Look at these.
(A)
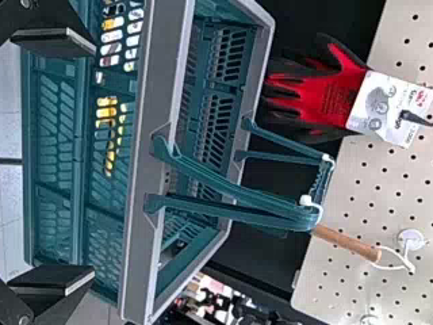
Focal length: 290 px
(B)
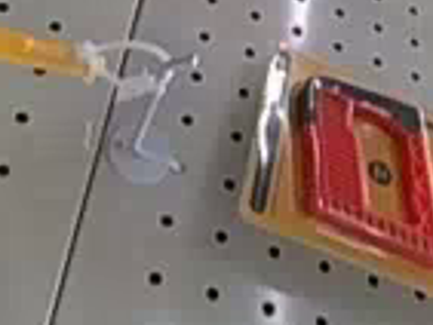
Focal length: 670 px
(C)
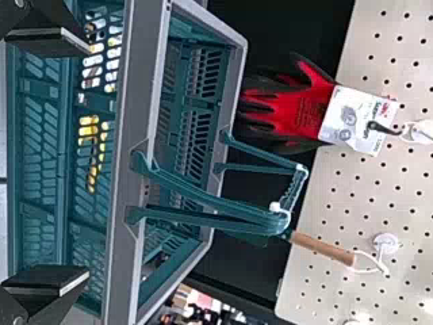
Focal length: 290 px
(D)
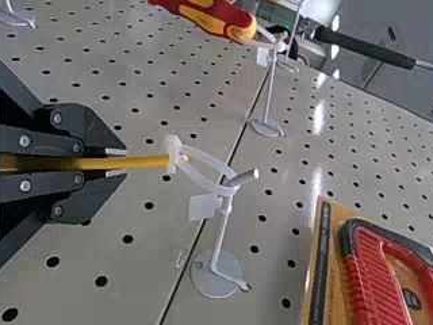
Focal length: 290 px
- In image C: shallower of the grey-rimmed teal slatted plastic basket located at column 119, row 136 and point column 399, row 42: The grey-rimmed teal slatted plastic basket located at column 119, row 136.
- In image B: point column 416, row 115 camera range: 37.2cm.
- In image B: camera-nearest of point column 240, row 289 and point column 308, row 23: Point column 240, row 289.
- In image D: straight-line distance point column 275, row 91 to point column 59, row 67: 24.1cm.
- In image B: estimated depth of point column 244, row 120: 37.3cm.
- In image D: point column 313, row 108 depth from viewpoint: 37.4cm.
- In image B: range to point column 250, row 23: 40.4cm.
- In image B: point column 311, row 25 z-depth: 42.2cm.
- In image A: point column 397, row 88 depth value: 34.1cm.
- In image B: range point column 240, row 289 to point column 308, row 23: 18.2cm.
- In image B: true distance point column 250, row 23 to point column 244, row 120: 7.0cm.
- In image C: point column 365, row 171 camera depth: 43.5cm.
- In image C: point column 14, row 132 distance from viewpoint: 27.5cm.
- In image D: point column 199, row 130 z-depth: 28.5cm.
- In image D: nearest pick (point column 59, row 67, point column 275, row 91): Point column 59, row 67.
